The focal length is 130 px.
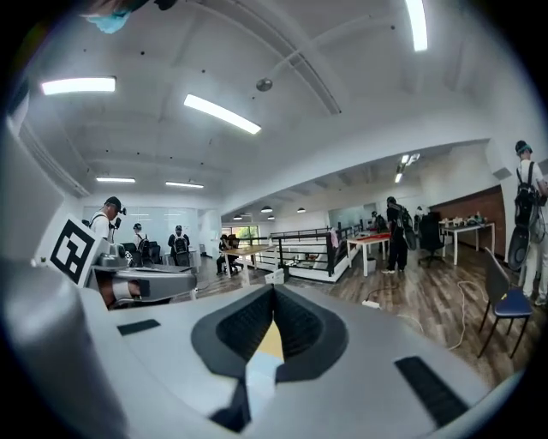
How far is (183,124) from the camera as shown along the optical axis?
7.520 feet

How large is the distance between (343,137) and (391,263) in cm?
284.2

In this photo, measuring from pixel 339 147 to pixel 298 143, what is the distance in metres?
1.078

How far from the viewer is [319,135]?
2.506m

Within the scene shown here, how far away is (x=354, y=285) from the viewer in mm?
2059

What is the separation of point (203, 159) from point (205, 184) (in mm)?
1525

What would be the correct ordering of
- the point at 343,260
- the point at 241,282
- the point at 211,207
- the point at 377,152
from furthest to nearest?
1. the point at 211,207
2. the point at 343,260
3. the point at 241,282
4. the point at 377,152

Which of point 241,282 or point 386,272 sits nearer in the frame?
point 386,272

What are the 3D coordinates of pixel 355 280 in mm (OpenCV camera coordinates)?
(1594, 1203, 2215)

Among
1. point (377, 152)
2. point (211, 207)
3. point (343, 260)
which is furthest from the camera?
point (211, 207)

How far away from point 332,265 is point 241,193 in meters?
3.762

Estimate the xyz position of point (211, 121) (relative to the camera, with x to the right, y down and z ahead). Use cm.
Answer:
(-151.8, -235.2, 242.9)

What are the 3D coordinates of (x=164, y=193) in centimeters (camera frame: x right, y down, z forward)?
(-423.0, -104.1, 397.0)

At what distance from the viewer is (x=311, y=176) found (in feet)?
8.862

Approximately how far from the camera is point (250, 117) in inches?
97.98

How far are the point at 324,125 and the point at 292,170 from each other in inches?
50.30

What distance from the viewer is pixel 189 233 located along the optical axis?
4636 millimetres

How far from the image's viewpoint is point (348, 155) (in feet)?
6.970

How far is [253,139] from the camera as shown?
3302 mm

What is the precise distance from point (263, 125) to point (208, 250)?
556.4 centimetres

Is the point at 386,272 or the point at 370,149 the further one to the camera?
the point at 386,272

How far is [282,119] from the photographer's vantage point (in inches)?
104.18

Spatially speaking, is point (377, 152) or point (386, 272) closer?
point (377, 152)
